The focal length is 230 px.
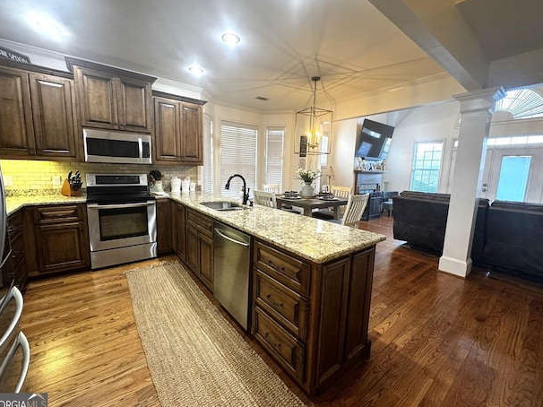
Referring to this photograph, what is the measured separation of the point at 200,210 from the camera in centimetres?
247

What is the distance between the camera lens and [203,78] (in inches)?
145

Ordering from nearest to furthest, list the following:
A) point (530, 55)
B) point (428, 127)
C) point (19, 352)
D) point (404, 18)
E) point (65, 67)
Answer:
1. point (19, 352)
2. point (404, 18)
3. point (530, 55)
4. point (65, 67)
5. point (428, 127)

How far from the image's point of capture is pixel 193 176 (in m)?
4.17

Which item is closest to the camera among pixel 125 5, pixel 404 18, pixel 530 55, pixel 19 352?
pixel 19 352

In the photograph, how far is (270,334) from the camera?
1649mm

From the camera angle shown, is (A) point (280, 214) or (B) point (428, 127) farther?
(B) point (428, 127)

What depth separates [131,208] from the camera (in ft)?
9.99

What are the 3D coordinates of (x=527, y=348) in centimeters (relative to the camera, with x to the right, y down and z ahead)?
(202, 114, 188)

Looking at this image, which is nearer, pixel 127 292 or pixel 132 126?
pixel 127 292

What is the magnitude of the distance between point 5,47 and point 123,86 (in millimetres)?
1185

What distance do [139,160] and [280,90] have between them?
2644 mm

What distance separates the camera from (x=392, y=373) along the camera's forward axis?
163 cm

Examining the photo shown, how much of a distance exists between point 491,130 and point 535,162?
1212 millimetres

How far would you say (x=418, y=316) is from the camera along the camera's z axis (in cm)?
224

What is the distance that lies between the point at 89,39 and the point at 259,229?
2.94 meters

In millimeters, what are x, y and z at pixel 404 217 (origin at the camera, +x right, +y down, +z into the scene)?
(2309, 236, 4095)

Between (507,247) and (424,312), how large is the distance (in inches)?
73.5

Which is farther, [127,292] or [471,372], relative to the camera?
[127,292]

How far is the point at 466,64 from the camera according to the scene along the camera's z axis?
2.18 metres

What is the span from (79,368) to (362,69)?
4243mm

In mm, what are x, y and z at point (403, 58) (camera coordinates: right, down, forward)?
(1633, -1795, 2876)

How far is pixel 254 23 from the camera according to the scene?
2.22 metres
